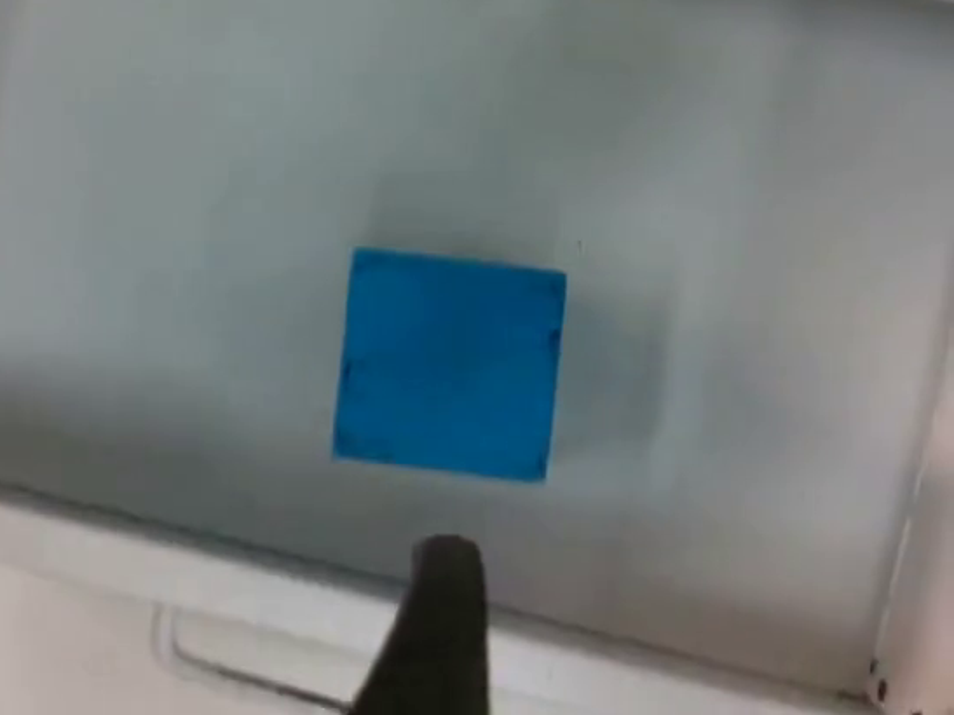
Looking at the picture, what's the actual width of the blue block at pixel (x=450, y=363)?
0.051 m.
Compute the depth of the blue block at pixel (x=450, y=363) in camera coordinates.
0.250 m.
